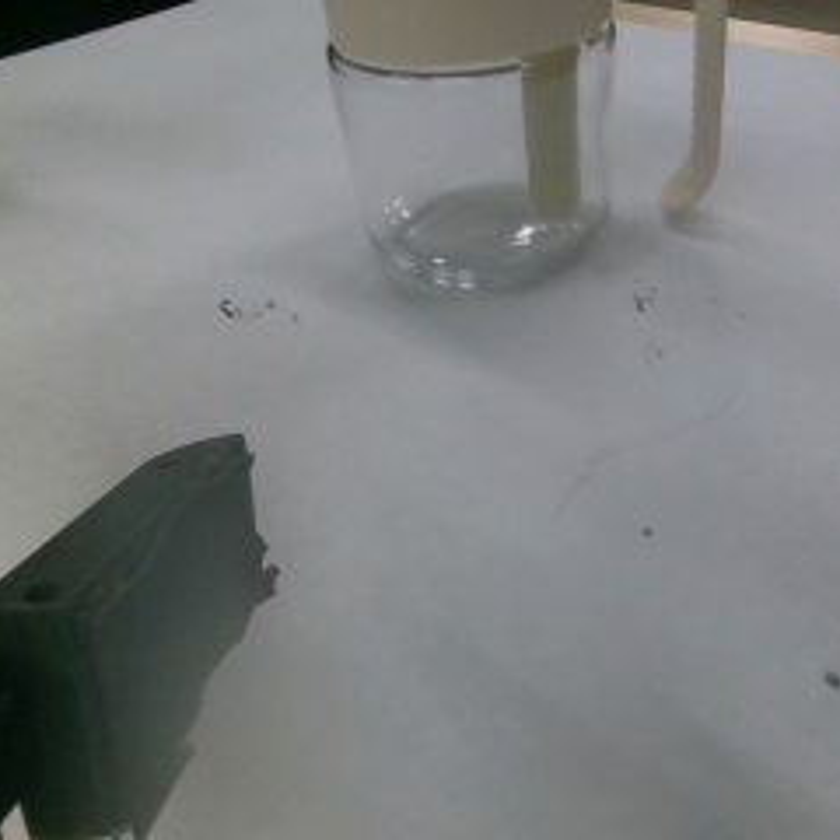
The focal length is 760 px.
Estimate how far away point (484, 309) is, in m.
0.231
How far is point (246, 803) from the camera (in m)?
0.130
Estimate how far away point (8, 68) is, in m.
0.446
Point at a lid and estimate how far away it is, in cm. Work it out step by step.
Position in the image: (442, 36)
Endpoints: (330, 35), (582, 35)
Apparent span = 582 − 330 = 252 px
True span ≈ 6.7 cm
Depth = focal length × true span ÷ apparent span = 760 × 6.7 ÷ 252 = 20.2 cm
